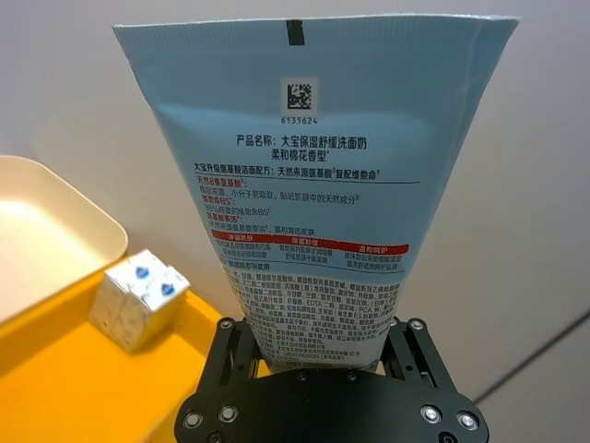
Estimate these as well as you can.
The spot at pixel x=285, y=384 vs the spot at pixel x=73, y=20, which is nearer the lens? Answer: the spot at pixel x=285, y=384
Guess how far the spot at pixel x=81, y=373 is from the lens. Answer: 0.396 metres.
Could you figure out which of the spot at pixel x=500, y=329 and the spot at pixel x=387, y=20 is farther away? Answer: I think the spot at pixel x=500, y=329.
